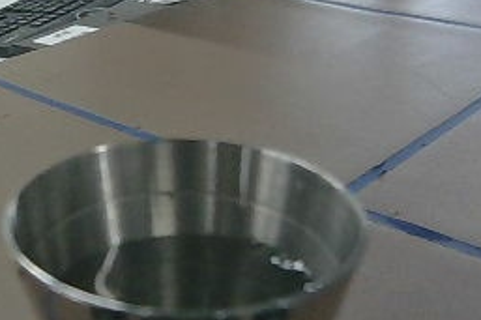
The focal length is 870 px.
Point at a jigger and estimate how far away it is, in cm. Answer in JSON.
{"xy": [186, 319], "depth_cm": 11.2}
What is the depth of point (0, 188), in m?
0.591
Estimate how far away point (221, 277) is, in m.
0.150
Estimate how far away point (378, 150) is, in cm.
61.5
